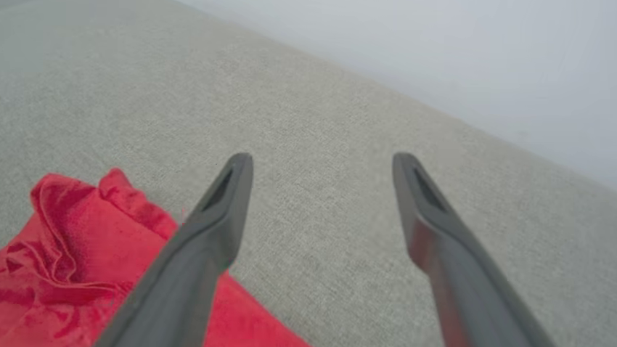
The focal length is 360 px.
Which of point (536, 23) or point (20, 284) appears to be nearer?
point (20, 284)

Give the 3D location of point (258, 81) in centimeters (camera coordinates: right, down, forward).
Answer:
(-5.9, -10.7, 40.6)

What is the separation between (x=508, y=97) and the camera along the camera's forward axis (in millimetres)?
523

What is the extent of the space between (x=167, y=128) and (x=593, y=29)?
51.5cm

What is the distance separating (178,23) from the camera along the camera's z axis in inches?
20.20

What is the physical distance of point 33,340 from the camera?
0.191m

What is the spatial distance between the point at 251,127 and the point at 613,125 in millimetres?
486

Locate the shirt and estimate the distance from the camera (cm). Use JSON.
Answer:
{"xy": [2, 308], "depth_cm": 21.0}

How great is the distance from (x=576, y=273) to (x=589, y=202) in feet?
0.324

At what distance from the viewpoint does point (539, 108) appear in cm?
50.5

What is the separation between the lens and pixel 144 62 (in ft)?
1.363

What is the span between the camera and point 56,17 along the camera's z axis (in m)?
0.502

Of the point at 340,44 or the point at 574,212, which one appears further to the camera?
the point at 340,44

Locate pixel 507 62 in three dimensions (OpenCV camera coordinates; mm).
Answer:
(290, -162, 496)

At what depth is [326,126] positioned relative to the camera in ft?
1.164

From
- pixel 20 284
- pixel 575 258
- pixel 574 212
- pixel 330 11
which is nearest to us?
pixel 20 284

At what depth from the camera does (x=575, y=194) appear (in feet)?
1.073

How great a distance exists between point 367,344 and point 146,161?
8.74 inches
